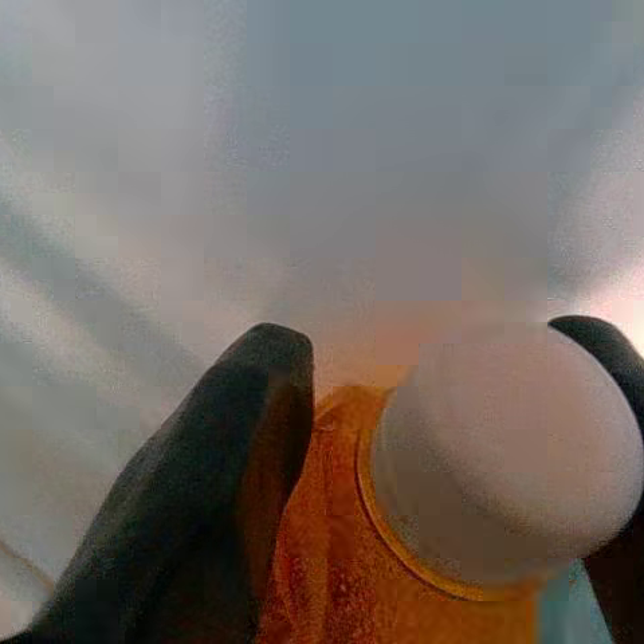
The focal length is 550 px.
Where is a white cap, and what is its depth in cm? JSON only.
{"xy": [510, 450], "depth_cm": 6.0}
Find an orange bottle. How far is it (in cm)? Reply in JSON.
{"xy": [348, 591], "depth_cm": 7.4}
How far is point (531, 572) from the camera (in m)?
0.066
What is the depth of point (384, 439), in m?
0.069
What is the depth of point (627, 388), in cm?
7.2
